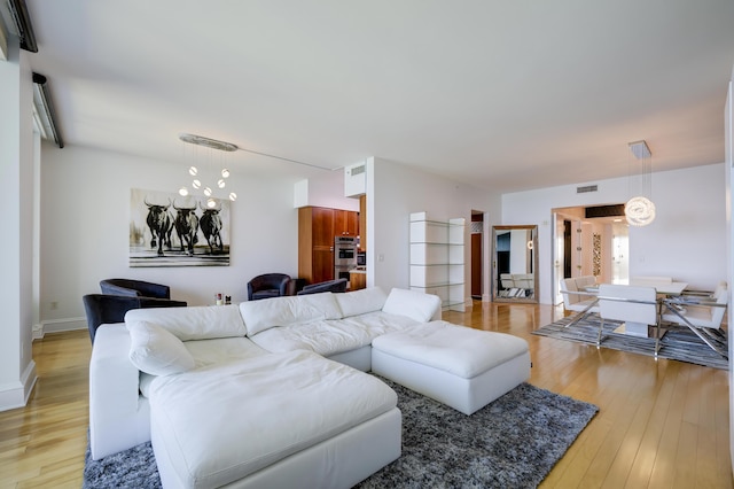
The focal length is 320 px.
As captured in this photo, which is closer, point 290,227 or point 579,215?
point 290,227

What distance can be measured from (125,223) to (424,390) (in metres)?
5.32

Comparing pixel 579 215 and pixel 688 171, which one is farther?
pixel 579 215

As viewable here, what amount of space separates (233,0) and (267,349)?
98.7 inches

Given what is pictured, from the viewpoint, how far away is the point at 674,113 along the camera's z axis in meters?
3.48

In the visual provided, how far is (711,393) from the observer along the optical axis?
273 centimetres

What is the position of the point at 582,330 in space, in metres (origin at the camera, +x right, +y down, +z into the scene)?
(3.30, 1.31, 4.85)

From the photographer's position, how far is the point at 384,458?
1.75 metres

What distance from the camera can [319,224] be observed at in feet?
22.6

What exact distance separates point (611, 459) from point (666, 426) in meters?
0.76

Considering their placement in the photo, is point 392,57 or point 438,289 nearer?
point 392,57

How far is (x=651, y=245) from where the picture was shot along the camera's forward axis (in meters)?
6.07

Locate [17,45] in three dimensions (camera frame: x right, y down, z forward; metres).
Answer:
(-2.68, -1.53, 2.43)

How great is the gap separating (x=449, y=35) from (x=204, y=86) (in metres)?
2.25

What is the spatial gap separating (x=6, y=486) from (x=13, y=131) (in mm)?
2488

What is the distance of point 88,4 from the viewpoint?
203 centimetres

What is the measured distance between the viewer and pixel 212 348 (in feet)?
8.61

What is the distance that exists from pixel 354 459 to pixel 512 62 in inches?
120

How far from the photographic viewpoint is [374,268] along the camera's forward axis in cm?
515

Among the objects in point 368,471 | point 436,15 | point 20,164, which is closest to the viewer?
point 368,471

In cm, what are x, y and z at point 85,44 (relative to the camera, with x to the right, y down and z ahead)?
(-216, -153, 243)

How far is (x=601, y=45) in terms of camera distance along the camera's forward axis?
7.76 feet

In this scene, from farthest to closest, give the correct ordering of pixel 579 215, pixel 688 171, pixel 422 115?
pixel 579 215 → pixel 688 171 → pixel 422 115
